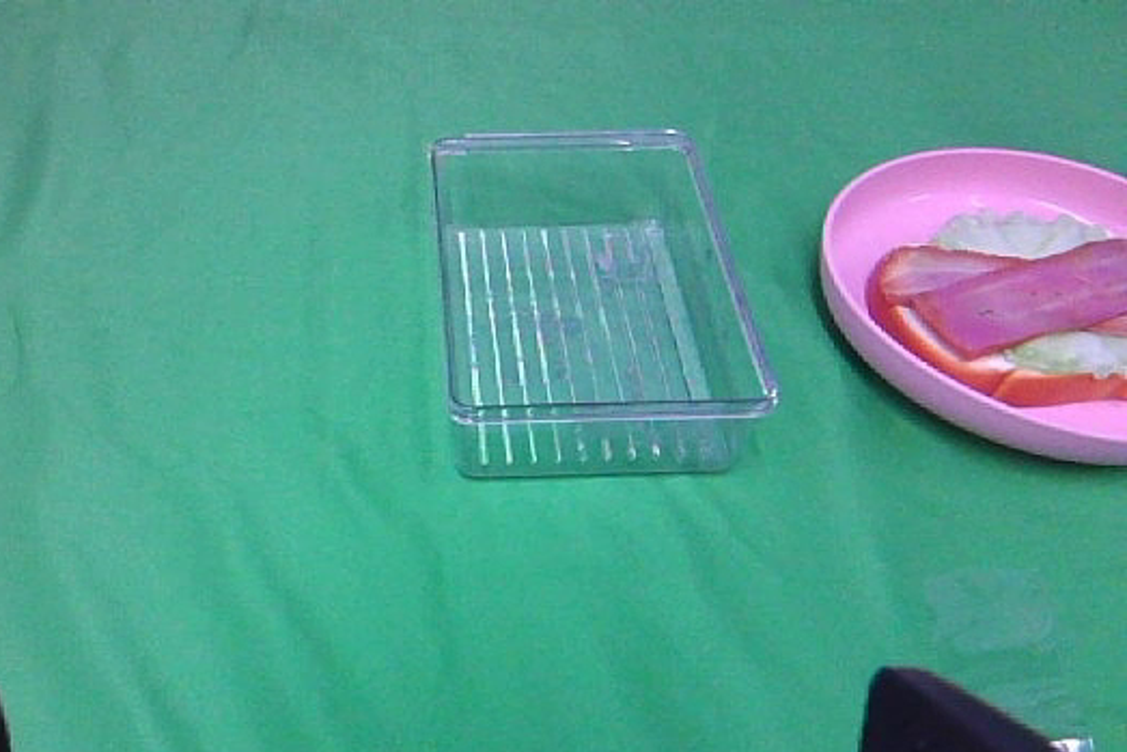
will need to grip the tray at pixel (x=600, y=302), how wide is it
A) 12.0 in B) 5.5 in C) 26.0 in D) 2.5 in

B

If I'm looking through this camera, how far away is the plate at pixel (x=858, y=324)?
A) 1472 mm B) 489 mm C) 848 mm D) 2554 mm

B

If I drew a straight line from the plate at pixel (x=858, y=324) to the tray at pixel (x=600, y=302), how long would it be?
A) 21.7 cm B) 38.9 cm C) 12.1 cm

C

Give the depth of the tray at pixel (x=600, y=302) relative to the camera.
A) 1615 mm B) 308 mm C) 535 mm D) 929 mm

C

